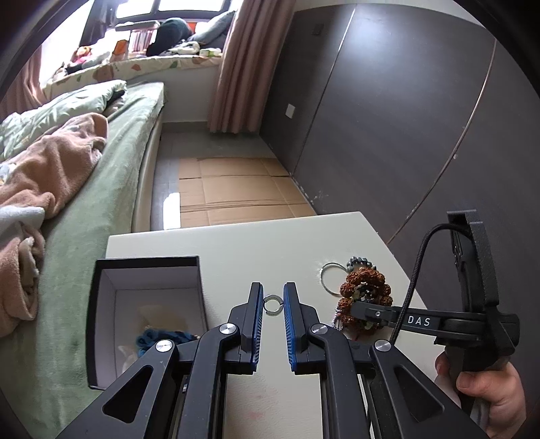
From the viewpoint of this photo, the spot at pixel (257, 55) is 104.1 cm away.
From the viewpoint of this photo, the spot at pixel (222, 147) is 136.8 cm away.
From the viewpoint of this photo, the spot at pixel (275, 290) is 24.0 cm away.
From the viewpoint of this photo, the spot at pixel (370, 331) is 22.5 cm away.
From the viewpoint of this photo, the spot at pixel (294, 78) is 106.9 cm away.
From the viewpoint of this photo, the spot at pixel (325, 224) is 34.1 cm away.
